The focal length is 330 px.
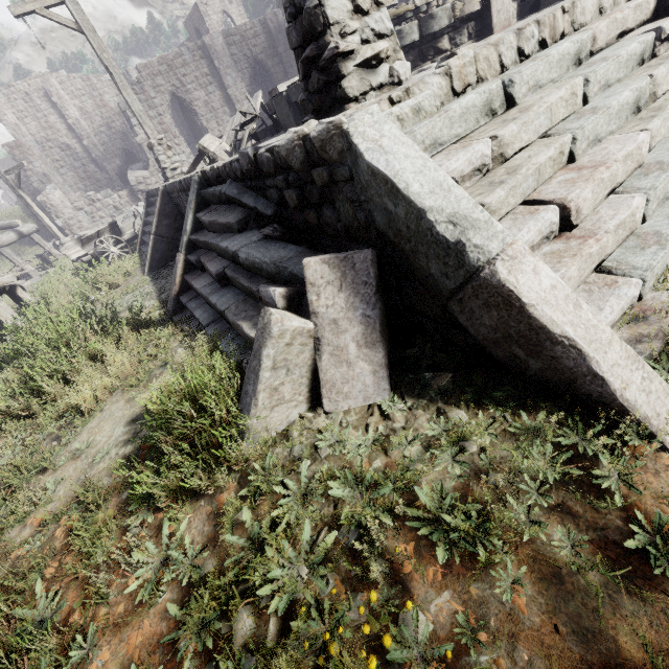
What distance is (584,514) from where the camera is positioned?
1.50 meters

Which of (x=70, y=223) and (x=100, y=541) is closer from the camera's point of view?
(x=100, y=541)

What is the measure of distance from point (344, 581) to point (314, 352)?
1.38 meters

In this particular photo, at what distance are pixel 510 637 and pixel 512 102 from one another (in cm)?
322

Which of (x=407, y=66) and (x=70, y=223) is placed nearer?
(x=407, y=66)

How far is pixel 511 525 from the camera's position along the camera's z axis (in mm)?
1516

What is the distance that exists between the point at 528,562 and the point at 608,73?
3575mm

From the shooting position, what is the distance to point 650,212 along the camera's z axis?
233 cm

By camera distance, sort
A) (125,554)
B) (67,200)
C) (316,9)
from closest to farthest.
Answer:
(125,554)
(316,9)
(67,200)

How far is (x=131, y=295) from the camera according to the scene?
25.0 feet

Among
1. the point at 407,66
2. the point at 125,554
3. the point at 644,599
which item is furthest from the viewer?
the point at 407,66

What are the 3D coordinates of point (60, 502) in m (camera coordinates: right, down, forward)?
(-2.34, 1.43, 2.85)

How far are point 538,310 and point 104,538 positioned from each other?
3034 millimetres

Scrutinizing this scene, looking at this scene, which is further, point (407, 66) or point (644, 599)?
point (407, 66)

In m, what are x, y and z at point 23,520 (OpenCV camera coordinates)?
(-2.64, 1.57, 2.84)

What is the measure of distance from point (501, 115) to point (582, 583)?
2952 millimetres

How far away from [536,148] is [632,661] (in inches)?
108

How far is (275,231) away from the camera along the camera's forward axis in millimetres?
3322

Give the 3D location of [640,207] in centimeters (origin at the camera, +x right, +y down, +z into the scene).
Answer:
(203, -84, 222)

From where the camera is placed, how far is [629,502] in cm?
142

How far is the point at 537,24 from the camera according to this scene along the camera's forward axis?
2.66 m

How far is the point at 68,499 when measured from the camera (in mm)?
2674

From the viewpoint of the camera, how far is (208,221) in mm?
4359
